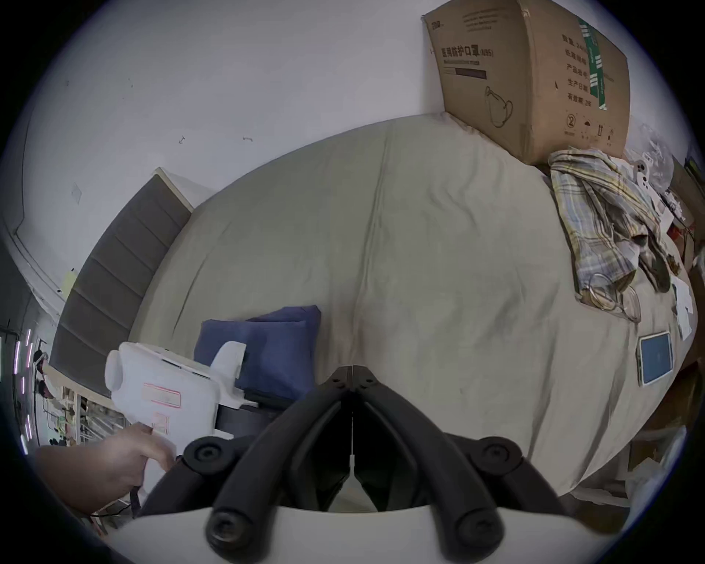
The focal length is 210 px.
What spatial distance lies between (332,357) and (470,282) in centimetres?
20.1

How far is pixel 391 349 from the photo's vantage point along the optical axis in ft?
0.76

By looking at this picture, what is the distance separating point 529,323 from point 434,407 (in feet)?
0.49

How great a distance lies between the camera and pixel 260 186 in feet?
2.24

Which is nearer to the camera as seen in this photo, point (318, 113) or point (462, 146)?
point (462, 146)

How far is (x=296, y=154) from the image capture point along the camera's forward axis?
2.540 ft

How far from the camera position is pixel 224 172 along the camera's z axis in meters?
0.89

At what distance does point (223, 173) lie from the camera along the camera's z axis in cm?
89.4

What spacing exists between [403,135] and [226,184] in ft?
3.13

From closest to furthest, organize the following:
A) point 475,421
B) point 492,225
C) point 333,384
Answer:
point 333,384
point 475,421
point 492,225

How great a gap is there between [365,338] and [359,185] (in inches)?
13.92

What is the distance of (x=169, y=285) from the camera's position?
0.54m

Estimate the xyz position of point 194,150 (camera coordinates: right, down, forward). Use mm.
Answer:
(-837, -696, 742)

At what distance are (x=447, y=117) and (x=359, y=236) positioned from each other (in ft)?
2.44

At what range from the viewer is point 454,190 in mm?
346

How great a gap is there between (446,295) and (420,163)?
0.36 meters

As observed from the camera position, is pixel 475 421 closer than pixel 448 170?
Yes

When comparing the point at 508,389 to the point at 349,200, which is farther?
the point at 349,200

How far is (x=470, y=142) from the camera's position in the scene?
0.45 metres

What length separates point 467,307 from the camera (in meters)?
0.23

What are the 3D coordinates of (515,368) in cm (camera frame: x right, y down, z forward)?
(17.8, 9.4, 16.9)

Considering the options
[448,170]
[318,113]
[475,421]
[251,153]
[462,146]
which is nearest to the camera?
[475,421]

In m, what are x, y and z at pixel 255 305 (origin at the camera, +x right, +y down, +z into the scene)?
(-0.169, 0.041, 0.339)
